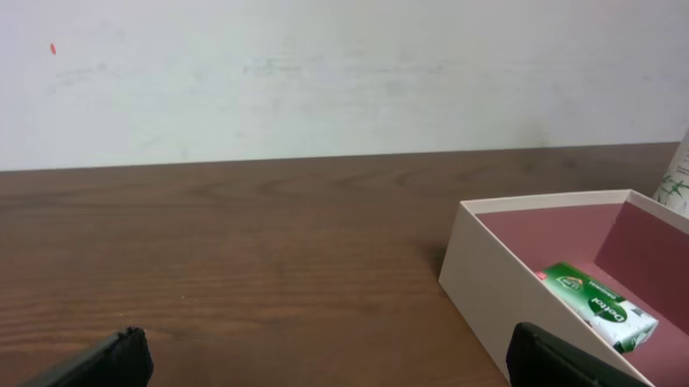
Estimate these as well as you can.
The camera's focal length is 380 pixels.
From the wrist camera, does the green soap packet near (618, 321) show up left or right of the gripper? right
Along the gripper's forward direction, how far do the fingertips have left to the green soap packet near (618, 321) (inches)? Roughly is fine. ~6 in
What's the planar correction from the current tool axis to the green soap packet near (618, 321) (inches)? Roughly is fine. right: 9 in and down: 5 in
